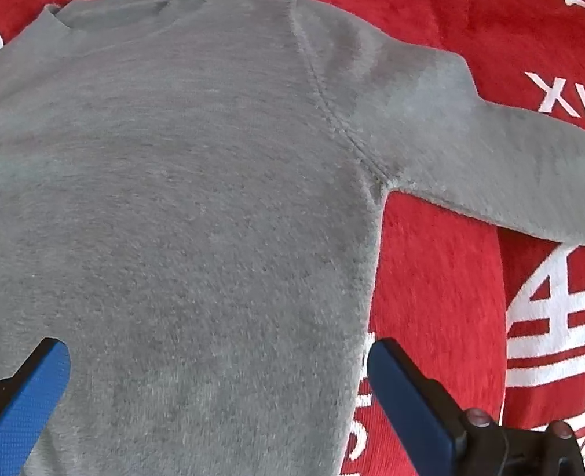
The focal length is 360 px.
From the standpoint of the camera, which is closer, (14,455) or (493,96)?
(14,455)

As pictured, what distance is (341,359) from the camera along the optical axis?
0.643ft

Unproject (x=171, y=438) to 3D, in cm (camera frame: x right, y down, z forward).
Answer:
(-6.8, 12.3, 18.3)

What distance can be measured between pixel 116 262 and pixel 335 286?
0.13 meters

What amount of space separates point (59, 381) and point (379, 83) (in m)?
0.27

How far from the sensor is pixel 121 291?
19.7 centimetres

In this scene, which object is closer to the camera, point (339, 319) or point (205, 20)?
point (339, 319)

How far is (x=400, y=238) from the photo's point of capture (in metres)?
0.23

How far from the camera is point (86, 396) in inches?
7.10

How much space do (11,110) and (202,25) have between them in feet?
0.59

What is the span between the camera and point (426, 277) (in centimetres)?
22.4

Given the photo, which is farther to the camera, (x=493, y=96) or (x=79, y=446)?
(x=493, y=96)

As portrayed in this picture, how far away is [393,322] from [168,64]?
9.71 inches

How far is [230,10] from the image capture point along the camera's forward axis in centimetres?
26.2

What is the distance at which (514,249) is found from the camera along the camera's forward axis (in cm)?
25.6

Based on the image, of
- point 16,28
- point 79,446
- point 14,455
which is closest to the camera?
point 14,455

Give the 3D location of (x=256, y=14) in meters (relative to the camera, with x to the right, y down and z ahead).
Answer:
(-0.021, -0.192, 0.262)

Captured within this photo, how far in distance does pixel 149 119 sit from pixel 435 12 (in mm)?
307

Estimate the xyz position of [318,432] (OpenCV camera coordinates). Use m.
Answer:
(0.020, 0.114, 0.189)

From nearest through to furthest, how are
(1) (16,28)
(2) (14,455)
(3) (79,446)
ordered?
(2) (14,455) < (3) (79,446) < (1) (16,28)

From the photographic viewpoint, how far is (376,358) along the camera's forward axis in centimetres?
10.8

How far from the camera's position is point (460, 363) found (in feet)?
0.71

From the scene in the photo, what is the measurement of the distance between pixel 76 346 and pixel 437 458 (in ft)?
0.68
